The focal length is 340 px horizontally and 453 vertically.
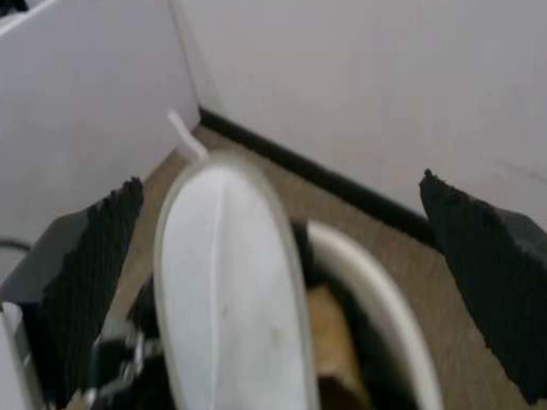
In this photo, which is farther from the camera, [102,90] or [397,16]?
[102,90]

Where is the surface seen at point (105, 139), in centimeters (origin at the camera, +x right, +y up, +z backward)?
(-40.9, 12.0, -81.0)

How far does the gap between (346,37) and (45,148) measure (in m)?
0.64

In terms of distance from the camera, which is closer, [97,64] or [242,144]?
[97,64]

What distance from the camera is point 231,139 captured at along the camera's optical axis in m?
0.99

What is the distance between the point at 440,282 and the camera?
2.278ft

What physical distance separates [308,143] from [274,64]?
0.16 m

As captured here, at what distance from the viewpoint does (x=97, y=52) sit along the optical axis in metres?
0.75

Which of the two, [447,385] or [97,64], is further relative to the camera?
[97,64]

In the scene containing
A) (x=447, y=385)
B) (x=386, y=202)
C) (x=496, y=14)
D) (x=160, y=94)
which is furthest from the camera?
(x=160, y=94)

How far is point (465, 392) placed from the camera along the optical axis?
58.7 centimetres

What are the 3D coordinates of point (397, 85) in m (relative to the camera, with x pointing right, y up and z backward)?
(0.211, 0.153, -0.591)

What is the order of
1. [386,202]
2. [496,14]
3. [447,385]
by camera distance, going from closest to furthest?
[496,14] < [447,385] < [386,202]

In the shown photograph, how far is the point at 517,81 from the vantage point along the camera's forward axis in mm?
481

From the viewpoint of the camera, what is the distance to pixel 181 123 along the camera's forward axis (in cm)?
99.3

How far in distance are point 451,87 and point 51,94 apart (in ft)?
2.49

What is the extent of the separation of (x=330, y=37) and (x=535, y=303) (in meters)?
0.59

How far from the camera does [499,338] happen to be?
0.304ft

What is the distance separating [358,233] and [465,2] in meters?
0.41

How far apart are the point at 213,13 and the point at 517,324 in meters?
0.79

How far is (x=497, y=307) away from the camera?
3.66 inches

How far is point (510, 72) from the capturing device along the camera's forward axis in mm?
480

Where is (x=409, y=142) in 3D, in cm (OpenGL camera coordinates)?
(24.8, 8.6, -63.5)
